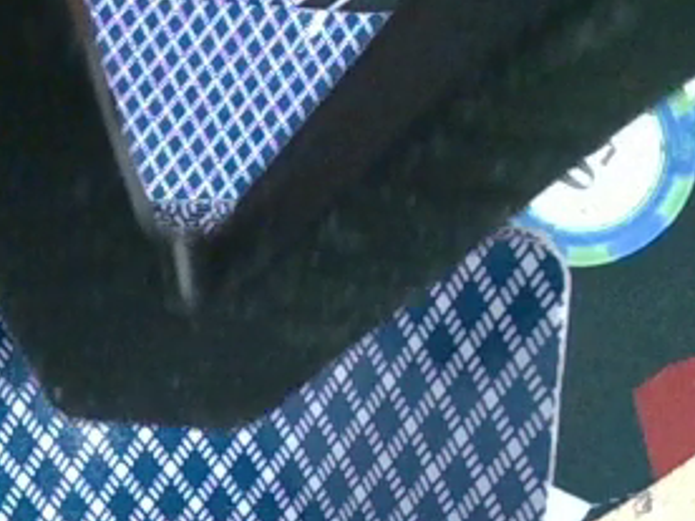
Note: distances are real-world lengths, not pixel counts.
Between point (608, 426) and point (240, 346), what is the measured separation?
148mm

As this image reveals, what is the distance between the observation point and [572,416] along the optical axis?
0.194m

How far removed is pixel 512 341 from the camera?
69mm

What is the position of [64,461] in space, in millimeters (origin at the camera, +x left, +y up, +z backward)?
(19, -13, -64)

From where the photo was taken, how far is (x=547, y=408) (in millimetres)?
70

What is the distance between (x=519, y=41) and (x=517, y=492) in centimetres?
3.5

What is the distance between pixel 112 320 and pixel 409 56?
0.021m

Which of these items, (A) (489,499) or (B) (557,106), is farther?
(A) (489,499)

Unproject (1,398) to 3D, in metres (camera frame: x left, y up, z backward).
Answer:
(0.023, -0.009, -0.063)

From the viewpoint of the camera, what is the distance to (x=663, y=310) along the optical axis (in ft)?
0.652

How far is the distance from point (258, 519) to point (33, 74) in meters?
0.037

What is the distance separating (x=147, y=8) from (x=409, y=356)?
5.31 inches

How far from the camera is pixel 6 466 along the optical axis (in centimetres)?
6.3

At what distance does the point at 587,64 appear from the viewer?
0.151 feet

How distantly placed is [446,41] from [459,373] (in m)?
0.026

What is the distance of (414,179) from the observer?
51 mm

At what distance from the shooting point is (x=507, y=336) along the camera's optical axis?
0.069 meters

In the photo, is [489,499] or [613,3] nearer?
[613,3]

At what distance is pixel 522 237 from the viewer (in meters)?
0.069

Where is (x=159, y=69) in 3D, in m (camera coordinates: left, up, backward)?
(0.035, 0.035, -0.187)
